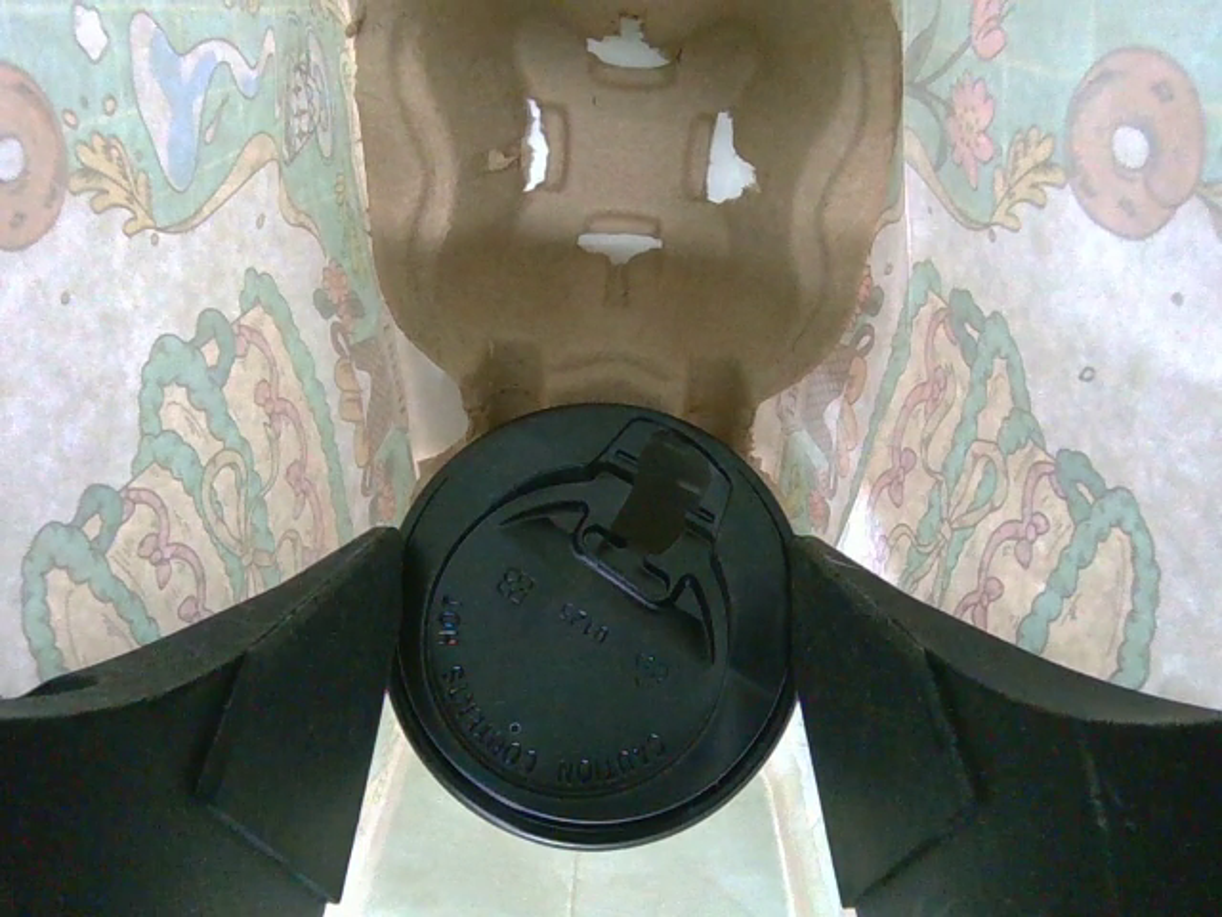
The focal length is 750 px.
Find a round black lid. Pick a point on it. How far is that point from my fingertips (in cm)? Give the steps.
Where the fingertips would meet: at (592, 550), depth ≈ 14.9 cm
Round black lid: at (592, 686), depth ≈ 13.9 cm
Ahead = object depth - fingertip depth = 13.9 - 14.9 = -1.0 cm
Right of the fingertips ≈ 0.0 cm
Down from the fingertips ≈ 2.4 cm
Distance = sqrt(ahead^2 + right^2 + down^2) = sqrt((-1.0)^2 + 0.0^2 + 2.4^2) = 2.6 cm
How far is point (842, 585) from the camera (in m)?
0.112
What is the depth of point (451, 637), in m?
0.139
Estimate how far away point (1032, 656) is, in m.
0.087
